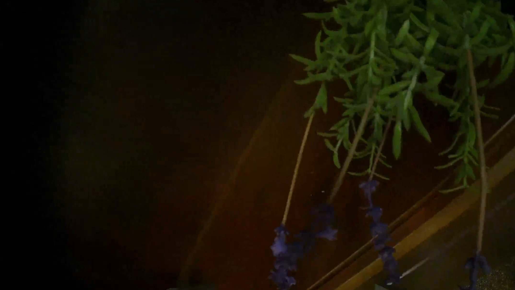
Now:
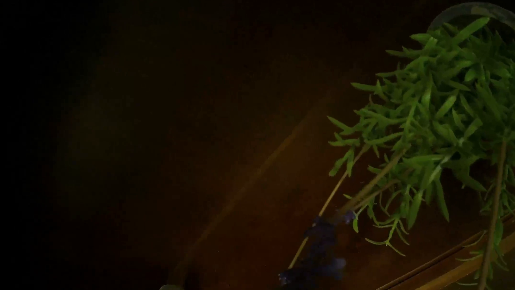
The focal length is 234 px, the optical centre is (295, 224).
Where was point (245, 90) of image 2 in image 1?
[202, 103]
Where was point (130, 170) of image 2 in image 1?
[118, 193]
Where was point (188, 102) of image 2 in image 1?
[153, 124]
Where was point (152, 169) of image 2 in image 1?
[137, 188]
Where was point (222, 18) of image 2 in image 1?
[164, 43]
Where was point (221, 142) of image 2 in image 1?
[192, 154]
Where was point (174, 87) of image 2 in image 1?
[138, 113]
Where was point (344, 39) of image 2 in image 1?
[286, 35]
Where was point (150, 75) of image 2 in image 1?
[114, 107]
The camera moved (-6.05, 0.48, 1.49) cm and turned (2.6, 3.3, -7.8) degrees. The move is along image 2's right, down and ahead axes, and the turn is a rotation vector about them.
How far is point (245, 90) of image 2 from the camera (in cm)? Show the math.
Same point in image 1: (202, 103)
Lens distortion: too large to triangulate
Depth: about 31.1 cm
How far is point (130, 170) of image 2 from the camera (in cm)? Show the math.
Same point in image 1: (118, 193)
Lens distortion: too large to triangulate
Depth: about 36.4 cm
